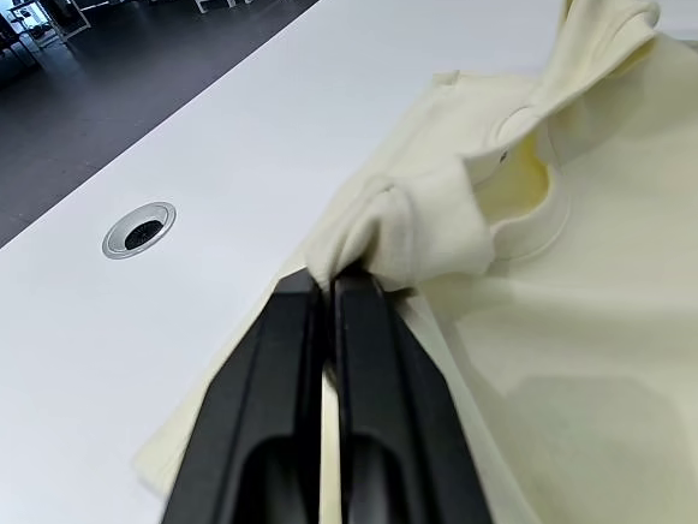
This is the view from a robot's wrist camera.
I want the one farther from the camera, the spot at pixel (143, 269) or the spot at pixel (634, 242).
The spot at pixel (143, 269)
Work out whether the spot at pixel (376, 250) or the spot at pixel (634, 296) is the more distant one.
The spot at pixel (634, 296)
is the camera less than 4.8 in away from the spot at pixel (131, 478)
No
State how much farther from the camera the spot at pixel (21, 292) is than the spot at pixel (250, 308). A rough figure will do.
3 in
Quick check: how far is the spot at pixel (131, 478) from the spot at pixel (250, 308)? A rough figure will do.
4 in
Estimate, in the real 3D scene, the distance from the spot at pixel (21, 292) to the spot at pixel (634, 242). A rough figure will do.
17 in
